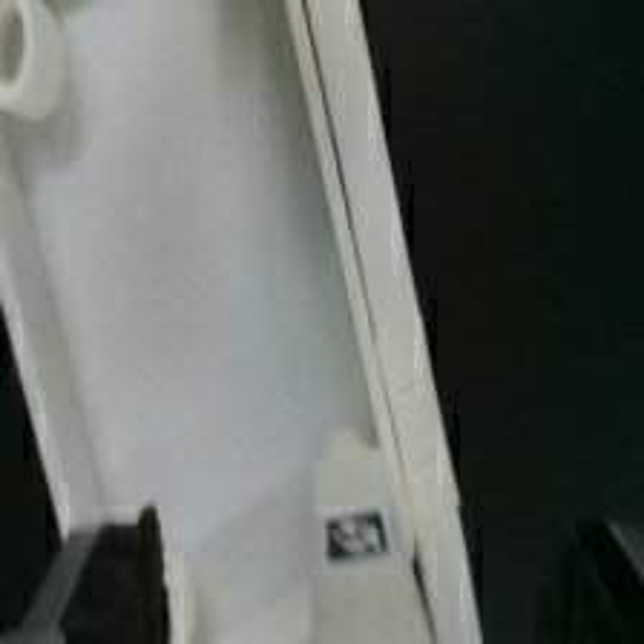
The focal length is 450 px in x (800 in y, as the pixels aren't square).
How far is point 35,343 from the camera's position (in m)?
0.209

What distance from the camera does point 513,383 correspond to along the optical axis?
0.233 meters

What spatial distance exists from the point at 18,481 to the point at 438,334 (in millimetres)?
219

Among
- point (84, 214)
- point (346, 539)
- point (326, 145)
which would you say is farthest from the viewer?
point (84, 214)

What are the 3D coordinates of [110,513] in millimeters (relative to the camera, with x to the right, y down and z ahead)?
(-110, 56, 233)

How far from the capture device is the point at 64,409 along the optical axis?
0.719 ft

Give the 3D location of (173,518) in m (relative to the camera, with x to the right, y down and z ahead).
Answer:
(-0.078, 0.058, 0.233)

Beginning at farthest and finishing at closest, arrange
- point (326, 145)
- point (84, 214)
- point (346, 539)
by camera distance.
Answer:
point (84, 214) > point (326, 145) > point (346, 539)

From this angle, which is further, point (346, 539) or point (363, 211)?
point (363, 211)

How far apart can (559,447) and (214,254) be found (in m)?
0.185

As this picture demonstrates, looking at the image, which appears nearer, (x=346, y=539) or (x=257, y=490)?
(x=346, y=539)

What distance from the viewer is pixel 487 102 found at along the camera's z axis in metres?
0.225

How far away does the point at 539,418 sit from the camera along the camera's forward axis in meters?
0.234

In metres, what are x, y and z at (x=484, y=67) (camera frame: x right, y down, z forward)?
(0.078, -0.069, 0.224)

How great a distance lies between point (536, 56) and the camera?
0.224 m

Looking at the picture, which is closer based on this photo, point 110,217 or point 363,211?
point 363,211

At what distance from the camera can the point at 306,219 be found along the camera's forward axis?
0.741 ft

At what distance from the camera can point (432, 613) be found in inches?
8.34

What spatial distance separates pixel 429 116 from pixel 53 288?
0.193m

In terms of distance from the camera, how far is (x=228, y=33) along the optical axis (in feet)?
0.723

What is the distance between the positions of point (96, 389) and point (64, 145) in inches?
2.71

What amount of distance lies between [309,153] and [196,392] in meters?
0.088
